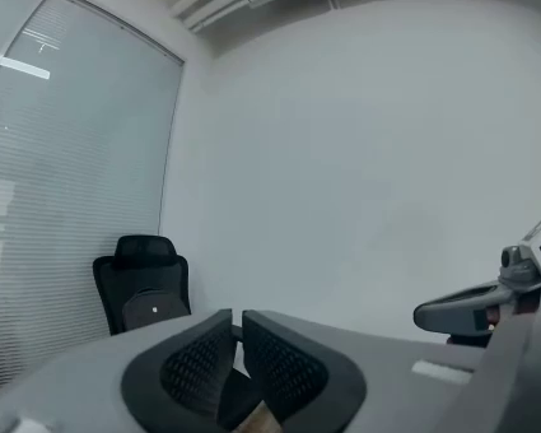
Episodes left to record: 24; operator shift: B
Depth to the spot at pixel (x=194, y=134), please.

1.343 m

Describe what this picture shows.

A gripper with dark, textured fingers is held over a pale surface in a white-walled room, with a black office chair by a frosted glass panel with blinds and a second grey gripper-like device at the right.

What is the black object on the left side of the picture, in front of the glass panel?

An office chair

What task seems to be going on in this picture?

The exact task isn't clear, but a gripper is being positioned over a pale surface.

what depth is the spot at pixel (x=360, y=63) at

0.928 m

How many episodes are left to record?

There are 24 episodes left to record.

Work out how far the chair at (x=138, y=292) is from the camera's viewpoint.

0.777 m

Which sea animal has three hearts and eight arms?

An octopus

